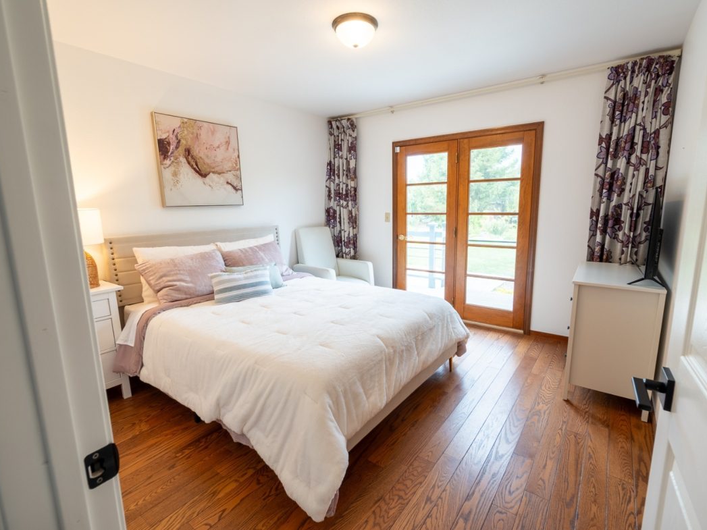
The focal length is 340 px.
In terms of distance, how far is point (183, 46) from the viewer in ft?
8.06

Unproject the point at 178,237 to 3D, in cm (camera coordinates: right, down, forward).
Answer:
(-153, -24, 303)

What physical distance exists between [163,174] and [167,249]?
26.8 inches

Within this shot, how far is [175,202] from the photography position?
306cm

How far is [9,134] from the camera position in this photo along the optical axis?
40 cm

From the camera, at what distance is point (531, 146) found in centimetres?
314

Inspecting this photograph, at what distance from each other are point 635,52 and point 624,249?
1.52 metres

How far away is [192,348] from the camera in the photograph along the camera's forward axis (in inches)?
76.5

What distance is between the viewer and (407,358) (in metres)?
1.99

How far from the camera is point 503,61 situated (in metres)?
2.66

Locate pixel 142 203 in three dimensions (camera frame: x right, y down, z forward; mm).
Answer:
(-1759, -515, 2898)

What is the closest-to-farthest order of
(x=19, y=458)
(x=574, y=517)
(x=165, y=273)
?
(x=19, y=458) < (x=574, y=517) < (x=165, y=273)

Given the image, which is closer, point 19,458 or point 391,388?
point 19,458

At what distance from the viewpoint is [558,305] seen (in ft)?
10.5

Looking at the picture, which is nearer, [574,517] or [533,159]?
[574,517]

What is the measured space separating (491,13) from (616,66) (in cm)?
145

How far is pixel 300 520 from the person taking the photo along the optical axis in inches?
58.4

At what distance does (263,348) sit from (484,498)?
127 centimetres

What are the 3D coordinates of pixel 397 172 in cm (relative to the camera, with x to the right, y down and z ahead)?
(54, -112, 403)

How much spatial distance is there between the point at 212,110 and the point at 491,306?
3457 millimetres

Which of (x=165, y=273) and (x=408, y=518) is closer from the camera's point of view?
(x=408, y=518)

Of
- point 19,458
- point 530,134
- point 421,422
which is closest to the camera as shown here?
point 19,458

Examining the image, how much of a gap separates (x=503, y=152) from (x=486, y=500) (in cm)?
298
